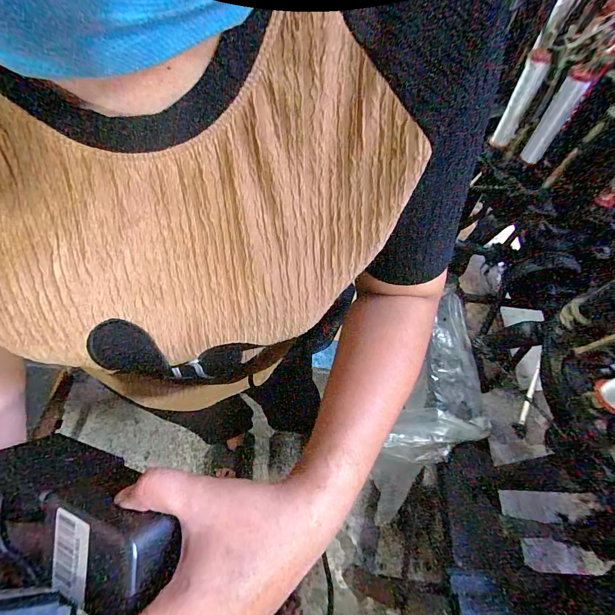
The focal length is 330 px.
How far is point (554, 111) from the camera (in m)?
0.532
